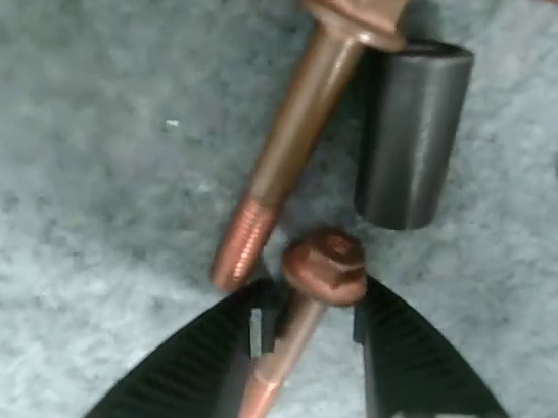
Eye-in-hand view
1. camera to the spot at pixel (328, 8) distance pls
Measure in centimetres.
Looks like 7.2 centimetres.
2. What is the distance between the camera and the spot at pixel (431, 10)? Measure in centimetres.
8.8 centimetres or so.
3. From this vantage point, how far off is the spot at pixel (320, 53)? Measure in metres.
It's 0.079 metres away.
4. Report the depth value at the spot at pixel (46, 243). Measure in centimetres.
I'd estimate 10.7 centimetres.
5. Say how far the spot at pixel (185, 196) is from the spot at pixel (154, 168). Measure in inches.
~0.4 inches
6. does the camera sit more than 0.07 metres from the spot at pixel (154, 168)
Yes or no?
Yes.
